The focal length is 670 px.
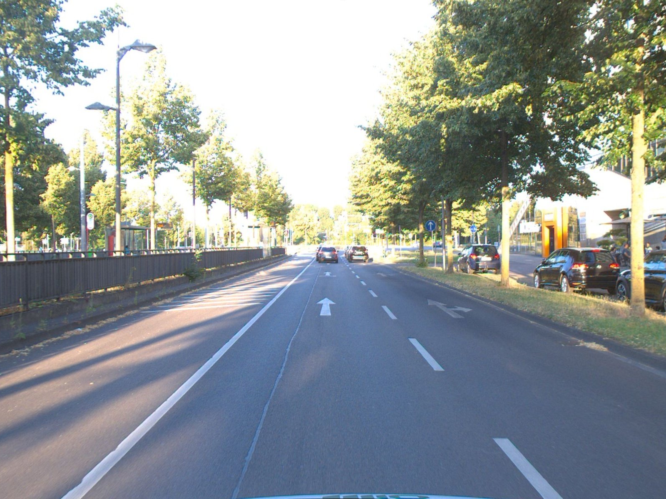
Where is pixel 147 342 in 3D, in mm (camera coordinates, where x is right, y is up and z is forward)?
(-3060, -1469, 11146)

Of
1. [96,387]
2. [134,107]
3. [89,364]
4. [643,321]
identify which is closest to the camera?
[96,387]

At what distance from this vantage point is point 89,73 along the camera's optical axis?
1289 centimetres

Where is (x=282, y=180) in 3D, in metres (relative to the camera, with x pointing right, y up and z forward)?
(-4.68, 6.03, 61.80)

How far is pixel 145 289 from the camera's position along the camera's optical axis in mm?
19040

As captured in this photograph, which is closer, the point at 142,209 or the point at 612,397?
the point at 612,397

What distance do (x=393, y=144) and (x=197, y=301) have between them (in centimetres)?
811

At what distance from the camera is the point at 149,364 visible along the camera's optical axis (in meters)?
9.20

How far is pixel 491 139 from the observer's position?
2294 centimetres

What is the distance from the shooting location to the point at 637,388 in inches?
307

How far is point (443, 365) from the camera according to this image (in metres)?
9.05

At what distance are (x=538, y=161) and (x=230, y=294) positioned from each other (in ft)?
36.3

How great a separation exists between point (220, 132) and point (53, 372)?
82.4 feet

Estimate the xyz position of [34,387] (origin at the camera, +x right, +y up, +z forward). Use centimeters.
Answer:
(-337, -149, 764)

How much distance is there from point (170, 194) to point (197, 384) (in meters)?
66.7

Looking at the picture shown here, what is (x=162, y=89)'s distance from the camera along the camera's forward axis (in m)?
21.2

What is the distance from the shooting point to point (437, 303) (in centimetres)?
1890

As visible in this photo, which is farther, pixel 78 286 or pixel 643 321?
pixel 78 286

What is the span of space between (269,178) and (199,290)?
98.4 ft

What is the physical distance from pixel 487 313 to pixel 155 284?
10185mm

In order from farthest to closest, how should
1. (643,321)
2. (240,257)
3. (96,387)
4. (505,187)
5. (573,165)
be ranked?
(240,257) → (573,165) → (505,187) → (643,321) → (96,387)

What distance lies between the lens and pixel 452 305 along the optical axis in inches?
717

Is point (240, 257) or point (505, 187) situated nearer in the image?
point (505, 187)
